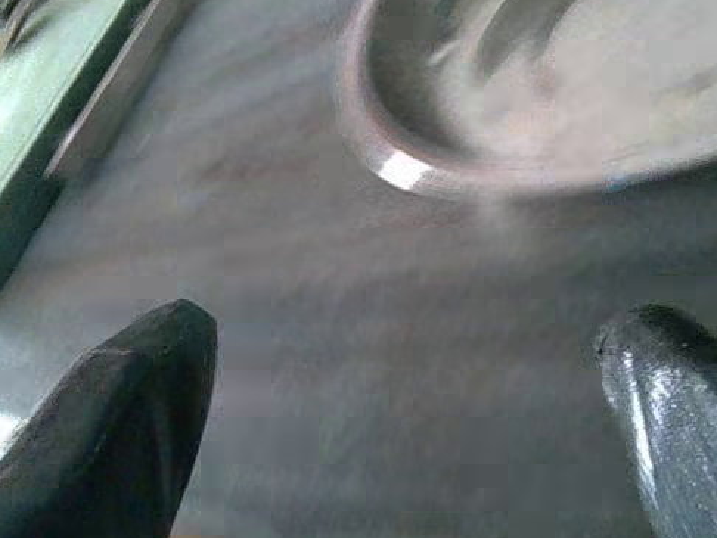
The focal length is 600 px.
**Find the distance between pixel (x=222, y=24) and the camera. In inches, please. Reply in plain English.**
Looking through the camera, pixel (x=222, y=24) is about 11.3 in away.

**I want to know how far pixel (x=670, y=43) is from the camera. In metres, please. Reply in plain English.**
The z-distance from the camera to pixel (x=670, y=43) is 0.132 m.

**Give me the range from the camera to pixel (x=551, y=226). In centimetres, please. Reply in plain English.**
Pixel (x=551, y=226) appears at a camera distance of 12.0 cm.

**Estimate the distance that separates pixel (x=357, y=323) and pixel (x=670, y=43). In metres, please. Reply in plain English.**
Between pixel (x=357, y=323) and pixel (x=670, y=43), the distance is 0.093 m.

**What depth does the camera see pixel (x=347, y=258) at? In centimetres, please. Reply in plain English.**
In this image, the depth of pixel (x=347, y=258) is roughly 15.1 cm.

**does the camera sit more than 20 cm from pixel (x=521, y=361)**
no

